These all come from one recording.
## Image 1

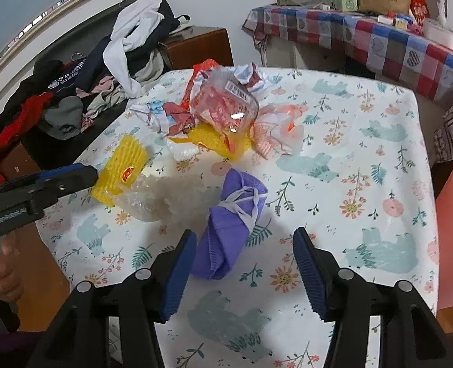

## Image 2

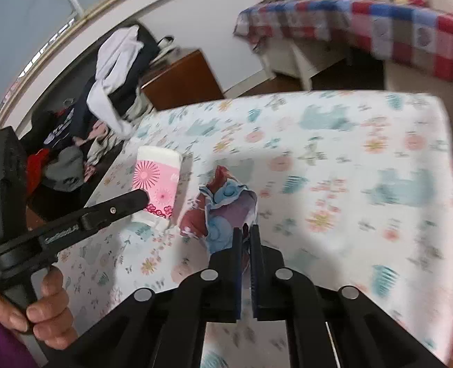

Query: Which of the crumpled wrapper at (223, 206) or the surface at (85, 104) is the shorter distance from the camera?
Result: the crumpled wrapper at (223, 206)
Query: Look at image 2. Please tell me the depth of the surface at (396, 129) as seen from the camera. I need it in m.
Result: 0.160 m
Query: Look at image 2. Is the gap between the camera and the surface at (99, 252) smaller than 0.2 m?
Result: no
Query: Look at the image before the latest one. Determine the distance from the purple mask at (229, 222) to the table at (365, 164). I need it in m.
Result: 0.151 m
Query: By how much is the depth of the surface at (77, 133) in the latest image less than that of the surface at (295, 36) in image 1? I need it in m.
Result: 0.179 m
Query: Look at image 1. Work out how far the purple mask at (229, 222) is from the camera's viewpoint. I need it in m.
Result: 0.155 m
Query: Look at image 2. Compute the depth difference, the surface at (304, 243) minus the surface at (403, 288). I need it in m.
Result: 0.059 m
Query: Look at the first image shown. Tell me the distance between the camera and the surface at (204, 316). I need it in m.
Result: 0.135 m
